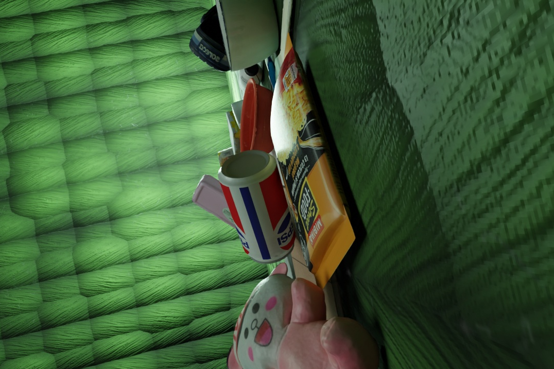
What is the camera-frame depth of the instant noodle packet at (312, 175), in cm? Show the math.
Opposite edges: (288, 35), (324, 286)
Real size across the line of sight ~ 25.9 cm
Size in the image = sqrt((324 - 288)**2 + (286 - 35)**2) = 254 px
Focal length ~ 470 px
Distance from the camera = focal length * real size / size in the image = 470 * 25.9 / 254 = 47.9 cm
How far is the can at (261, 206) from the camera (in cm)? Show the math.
Opposite edges: (242, 151), (279, 260)
Real size across the line of sight ~ 14.1 cm
Size in the image = sqrt((279 - 242)**2 + (260 - 151)**2) = 115 px
Distance from the camera = focal length * real size / size in the image = 470 * 14.1 / 115 = 57.6 cm
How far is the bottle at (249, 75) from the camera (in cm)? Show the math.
Opposite edges: (239, 81), (263, 72)
Real size across the line of sight ~ 4.7 cm
Size in the image = sqrt((263 - 239)**2 + (81 - 72)**2) = 26 px
Distance from the camera = focal length * real size / size in the image = 470 * 4.7 / 26 = 85.0 cm
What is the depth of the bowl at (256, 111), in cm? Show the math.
Opposite edges: (252, 78), (252, 149)
Real size across the line of sight ~ 10.9 cm
Size in the image = 149 - 78 = 71 px
Distance from the camera = focal length * real size / size in the image = 470 * 10.9 / 71 = 72.2 cm
